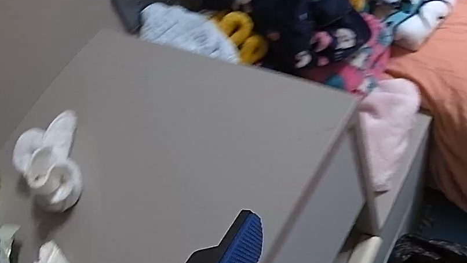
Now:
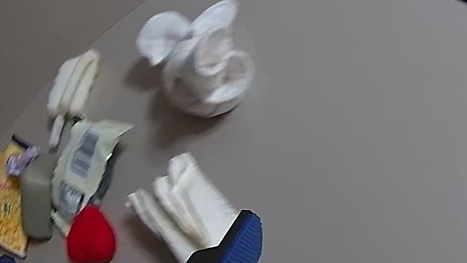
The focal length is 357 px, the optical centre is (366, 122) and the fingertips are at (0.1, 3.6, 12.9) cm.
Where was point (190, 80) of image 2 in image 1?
[34, 189]
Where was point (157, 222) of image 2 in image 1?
out of view
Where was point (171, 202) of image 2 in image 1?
out of view
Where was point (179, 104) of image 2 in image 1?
[42, 206]
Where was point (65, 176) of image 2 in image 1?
out of view
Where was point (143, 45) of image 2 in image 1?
[17, 161]
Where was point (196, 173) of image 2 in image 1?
[58, 255]
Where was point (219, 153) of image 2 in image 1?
[77, 237]
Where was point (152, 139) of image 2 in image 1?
[36, 234]
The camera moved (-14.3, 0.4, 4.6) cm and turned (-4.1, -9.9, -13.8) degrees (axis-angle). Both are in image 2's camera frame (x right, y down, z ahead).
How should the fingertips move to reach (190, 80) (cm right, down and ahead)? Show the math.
In image 1: (34, 189)
Lens distortion: too large to triangulate
Depth ≈ 21.3 cm
Right of the camera ≈ -11.6 cm
Down from the camera ≈ -2.7 cm
Offset = (right, down, depth) − fingertips = (-11.6, -2.7, 21.3) − (0.1, 3.6, 12.9) = (-11.7, -6.3, 8.4) cm
If I closed now, would that point be between the fingertips? no
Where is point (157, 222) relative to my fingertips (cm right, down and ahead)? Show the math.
In image 1: out of view, so can't triangulate
Depth ≈ 18.4 cm
Right of the camera ≈ -12.8 cm
Down from the camera ≈ 6.1 cm
Offset = (right, down, depth) − fingertips = (-12.8, 6.1, 18.4) − (0.1, 3.6, 12.9) = (-12.9, 2.5, 5.5) cm
If I closed now, would that point be between the fingertips? no
